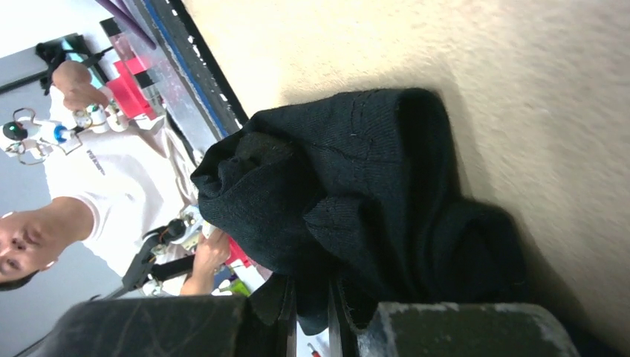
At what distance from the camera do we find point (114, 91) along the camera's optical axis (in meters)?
0.867

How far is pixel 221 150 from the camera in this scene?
121 mm

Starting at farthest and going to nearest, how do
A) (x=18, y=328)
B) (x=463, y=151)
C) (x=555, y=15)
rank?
(x=18, y=328) → (x=463, y=151) → (x=555, y=15)

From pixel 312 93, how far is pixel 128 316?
3.63 inches

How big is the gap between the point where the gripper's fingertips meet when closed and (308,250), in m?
0.042

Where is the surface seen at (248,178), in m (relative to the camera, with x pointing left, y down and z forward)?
(0.022, -0.001, 0.097)

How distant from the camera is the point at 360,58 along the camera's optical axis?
7.9 centimetres

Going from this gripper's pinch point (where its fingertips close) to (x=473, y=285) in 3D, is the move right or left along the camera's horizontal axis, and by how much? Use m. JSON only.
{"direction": "right", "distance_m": 0.036}

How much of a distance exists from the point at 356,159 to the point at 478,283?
0.039m

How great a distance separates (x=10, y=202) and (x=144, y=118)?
1846 mm

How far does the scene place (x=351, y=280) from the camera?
0.336 ft

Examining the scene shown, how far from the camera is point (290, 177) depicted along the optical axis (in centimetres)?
9.9

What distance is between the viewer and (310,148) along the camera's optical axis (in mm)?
100

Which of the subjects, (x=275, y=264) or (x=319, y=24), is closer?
(x=319, y=24)

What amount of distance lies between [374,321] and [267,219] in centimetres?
6.3

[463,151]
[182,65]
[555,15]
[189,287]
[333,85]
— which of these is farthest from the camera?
[189,287]

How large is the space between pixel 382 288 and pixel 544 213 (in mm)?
41

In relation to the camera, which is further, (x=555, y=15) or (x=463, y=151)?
(x=463, y=151)

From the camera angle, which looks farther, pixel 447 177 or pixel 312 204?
pixel 312 204

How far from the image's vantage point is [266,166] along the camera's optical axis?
9.8cm

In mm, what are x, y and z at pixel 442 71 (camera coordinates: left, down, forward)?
(-23, -21, 61)

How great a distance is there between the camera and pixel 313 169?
0.103 metres

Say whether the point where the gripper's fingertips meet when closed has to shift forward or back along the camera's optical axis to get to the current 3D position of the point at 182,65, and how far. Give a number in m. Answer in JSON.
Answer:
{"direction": "forward", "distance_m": 0.115}

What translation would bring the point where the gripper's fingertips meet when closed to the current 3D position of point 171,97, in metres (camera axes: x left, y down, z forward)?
(0.224, -0.165, 0.342)

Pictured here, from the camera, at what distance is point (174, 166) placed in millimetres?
1060

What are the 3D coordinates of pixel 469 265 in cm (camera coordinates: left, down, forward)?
(-3.2, 1.8, 6.9)

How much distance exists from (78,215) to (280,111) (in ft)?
3.627
